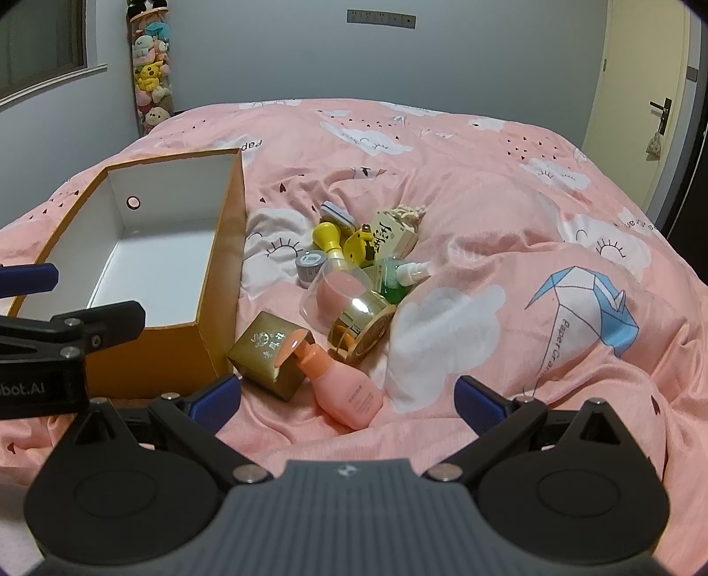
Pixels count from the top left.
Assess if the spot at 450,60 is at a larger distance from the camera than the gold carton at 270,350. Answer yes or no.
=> yes
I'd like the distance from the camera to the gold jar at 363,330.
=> 30.3cm
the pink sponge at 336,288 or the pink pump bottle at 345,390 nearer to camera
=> the pink pump bottle
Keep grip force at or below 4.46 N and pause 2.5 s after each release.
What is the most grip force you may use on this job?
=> 4.46 N
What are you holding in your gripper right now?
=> nothing
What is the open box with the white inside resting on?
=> the pink quilt
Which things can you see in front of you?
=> an open box, bottles, a gold box, a clear cup, a yellow toy, plush toys, a pink quilt and a door
